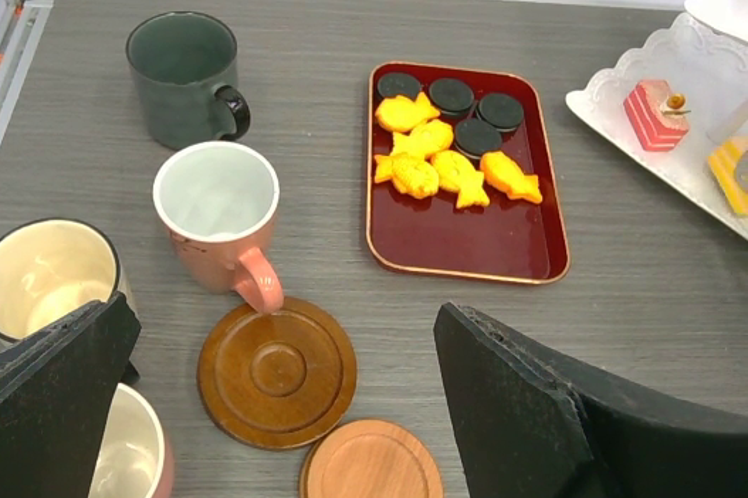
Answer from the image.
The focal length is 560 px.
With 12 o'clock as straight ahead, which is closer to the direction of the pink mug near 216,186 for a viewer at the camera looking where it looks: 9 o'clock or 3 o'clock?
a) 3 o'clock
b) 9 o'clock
b
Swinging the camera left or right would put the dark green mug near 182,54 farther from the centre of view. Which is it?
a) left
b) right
b
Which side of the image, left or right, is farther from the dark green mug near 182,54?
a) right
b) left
a
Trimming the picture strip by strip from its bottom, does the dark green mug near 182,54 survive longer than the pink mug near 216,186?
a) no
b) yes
b
